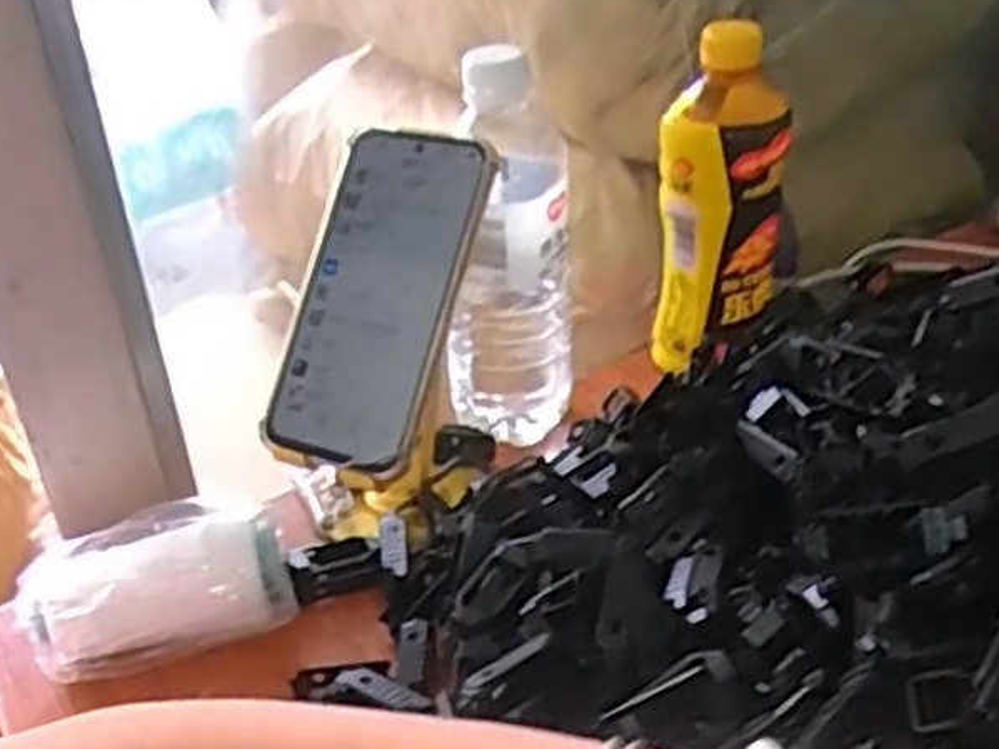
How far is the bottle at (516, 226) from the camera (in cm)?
60.5
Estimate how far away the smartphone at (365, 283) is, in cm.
54.1
